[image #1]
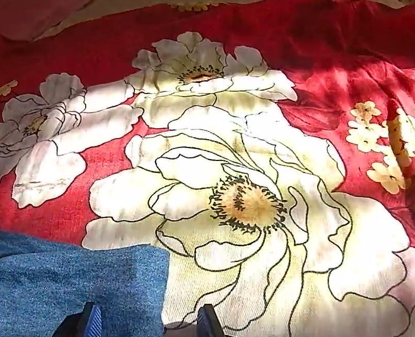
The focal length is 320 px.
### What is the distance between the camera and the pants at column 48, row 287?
11.0 cm

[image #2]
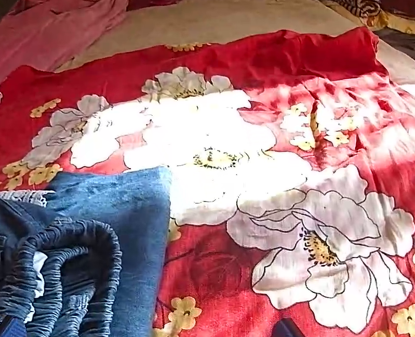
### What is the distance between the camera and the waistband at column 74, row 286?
16.1 cm

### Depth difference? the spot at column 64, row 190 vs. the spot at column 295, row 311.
6.8 cm

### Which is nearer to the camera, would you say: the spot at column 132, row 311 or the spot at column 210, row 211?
the spot at column 132, row 311

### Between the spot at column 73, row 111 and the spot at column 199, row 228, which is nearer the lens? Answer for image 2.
the spot at column 199, row 228

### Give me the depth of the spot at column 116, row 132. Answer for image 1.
21.8 cm

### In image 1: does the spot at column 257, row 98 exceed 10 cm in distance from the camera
yes

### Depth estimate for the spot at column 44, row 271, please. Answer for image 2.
15.2 cm

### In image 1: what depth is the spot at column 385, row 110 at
23.1 cm

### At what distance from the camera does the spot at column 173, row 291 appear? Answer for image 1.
13.0 cm

